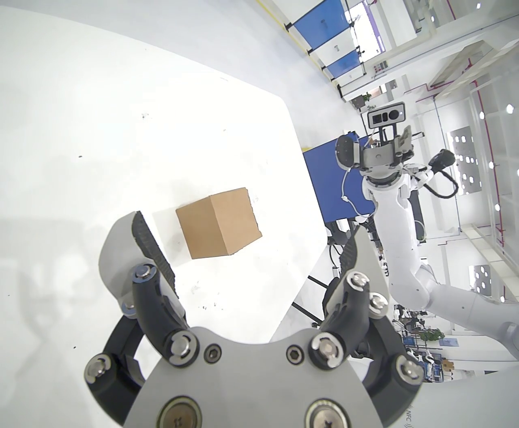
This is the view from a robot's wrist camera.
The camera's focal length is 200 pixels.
**Edge to edge, how wide is the carton?**
11.1 centimetres

**i need the depth for the carton**
25.6 centimetres

